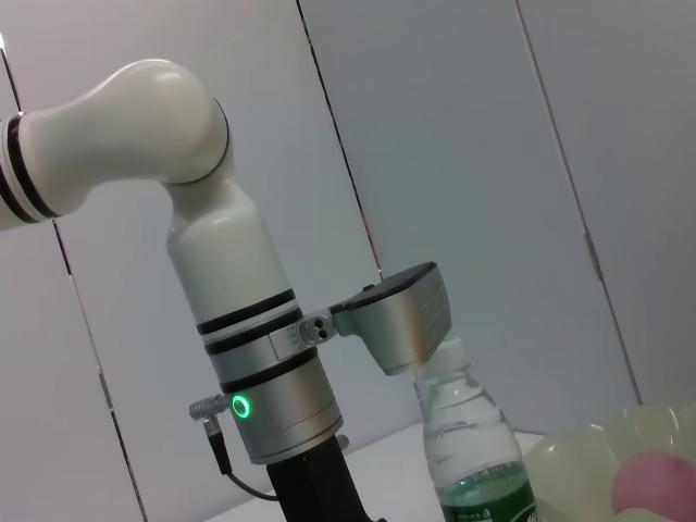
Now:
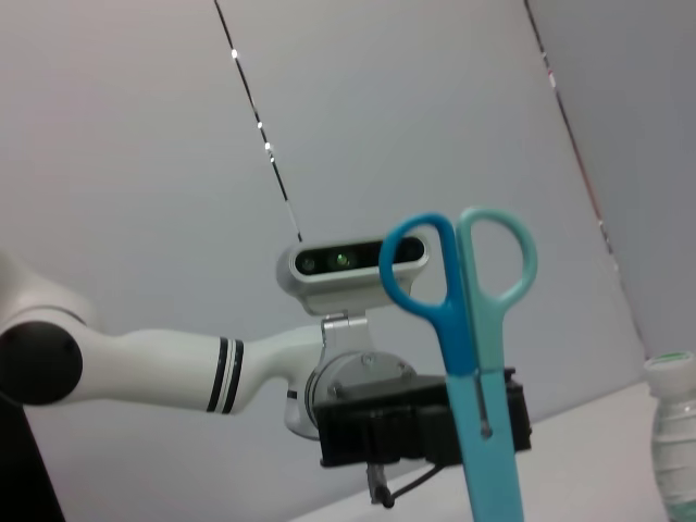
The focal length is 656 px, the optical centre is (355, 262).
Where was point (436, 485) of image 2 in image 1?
out of view
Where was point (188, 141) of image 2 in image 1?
out of view
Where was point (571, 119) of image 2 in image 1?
[354, 174]
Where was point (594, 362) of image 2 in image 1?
[372, 407]
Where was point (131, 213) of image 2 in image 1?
out of view
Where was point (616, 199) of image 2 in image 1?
[392, 249]
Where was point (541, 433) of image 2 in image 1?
hidden
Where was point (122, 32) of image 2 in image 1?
out of view
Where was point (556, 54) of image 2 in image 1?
[341, 114]
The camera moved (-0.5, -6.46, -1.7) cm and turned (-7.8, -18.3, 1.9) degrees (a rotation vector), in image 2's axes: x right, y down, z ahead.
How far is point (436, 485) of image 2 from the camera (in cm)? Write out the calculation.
Same point in image 1: out of view, so can't triangulate
Depth ~ 81.2 cm
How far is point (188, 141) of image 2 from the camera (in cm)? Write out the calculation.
Same point in image 1: out of view, so can't triangulate
Depth ~ 86.5 cm
